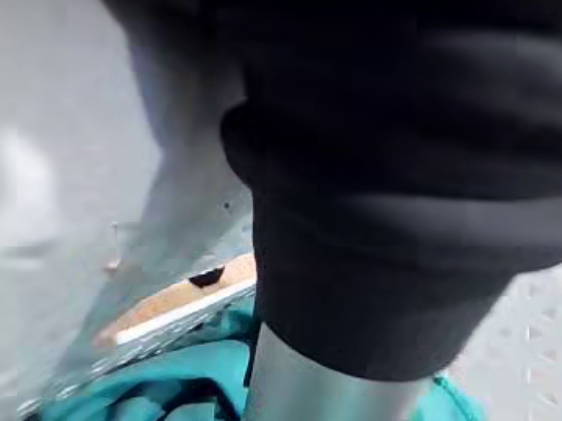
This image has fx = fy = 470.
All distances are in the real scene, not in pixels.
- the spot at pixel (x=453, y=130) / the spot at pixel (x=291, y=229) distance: 23 mm
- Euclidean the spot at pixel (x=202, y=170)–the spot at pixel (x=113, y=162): 17 mm
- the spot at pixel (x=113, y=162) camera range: 54 mm
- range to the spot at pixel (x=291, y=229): 58 mm
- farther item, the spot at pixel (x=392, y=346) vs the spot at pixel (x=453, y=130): the spot at pixel (x=392, y=346)
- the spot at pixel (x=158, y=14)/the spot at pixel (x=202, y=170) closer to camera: the spot at pixel (x=158, y=14)
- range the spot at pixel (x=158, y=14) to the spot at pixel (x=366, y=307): 40 mm
